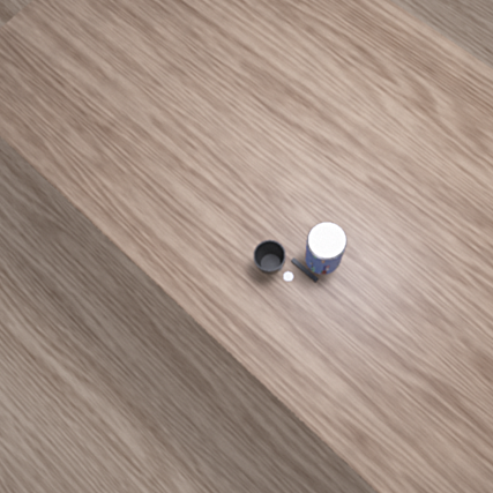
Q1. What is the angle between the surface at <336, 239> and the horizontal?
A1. 0 degrees

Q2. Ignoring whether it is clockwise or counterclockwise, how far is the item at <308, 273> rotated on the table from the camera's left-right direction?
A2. 43 degrees

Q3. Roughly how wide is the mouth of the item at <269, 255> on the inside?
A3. 5.9 centimetres

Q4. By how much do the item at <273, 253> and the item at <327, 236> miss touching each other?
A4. 4.0 centimetres

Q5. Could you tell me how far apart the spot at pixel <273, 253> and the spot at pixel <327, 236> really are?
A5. 14.7 centimetres

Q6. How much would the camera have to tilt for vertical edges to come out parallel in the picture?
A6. 70 degrees

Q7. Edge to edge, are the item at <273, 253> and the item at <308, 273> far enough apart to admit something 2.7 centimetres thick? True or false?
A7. false

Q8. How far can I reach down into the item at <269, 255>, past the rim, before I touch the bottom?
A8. 5.6 centimetres

